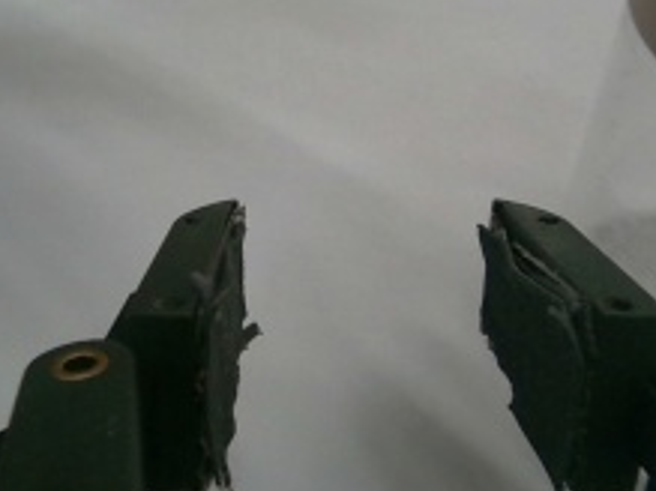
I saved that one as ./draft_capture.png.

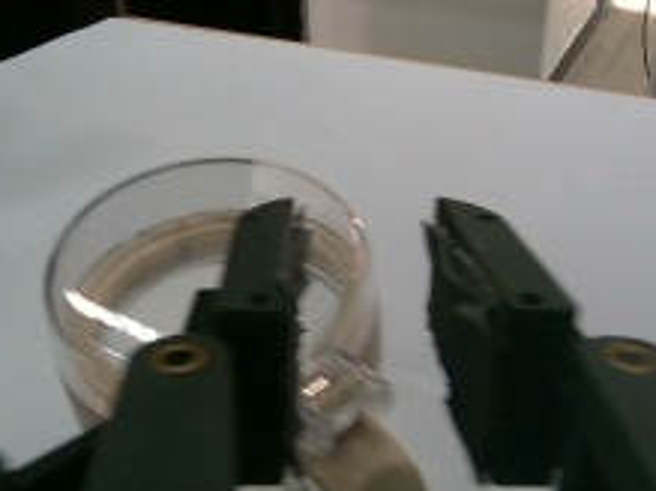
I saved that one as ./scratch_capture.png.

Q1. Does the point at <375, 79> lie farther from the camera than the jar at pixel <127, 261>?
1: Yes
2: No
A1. 1

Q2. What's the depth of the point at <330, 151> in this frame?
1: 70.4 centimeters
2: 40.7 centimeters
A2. 2

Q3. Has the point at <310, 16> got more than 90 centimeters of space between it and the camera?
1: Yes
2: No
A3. 1

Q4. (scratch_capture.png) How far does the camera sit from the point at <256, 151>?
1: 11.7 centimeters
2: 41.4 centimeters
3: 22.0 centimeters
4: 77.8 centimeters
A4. 2

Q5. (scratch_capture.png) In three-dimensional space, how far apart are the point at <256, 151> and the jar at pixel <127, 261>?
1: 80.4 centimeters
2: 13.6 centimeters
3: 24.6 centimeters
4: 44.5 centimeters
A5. 3

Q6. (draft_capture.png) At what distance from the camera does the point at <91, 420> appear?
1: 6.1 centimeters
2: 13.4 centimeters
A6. 1

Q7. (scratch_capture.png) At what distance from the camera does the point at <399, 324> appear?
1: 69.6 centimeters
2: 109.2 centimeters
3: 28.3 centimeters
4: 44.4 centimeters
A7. 3

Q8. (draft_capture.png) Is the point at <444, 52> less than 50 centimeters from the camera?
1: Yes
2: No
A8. 1

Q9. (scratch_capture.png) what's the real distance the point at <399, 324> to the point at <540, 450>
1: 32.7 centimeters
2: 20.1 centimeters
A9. 2

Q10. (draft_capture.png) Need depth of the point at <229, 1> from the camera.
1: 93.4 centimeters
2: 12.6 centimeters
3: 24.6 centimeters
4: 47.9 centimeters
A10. 3

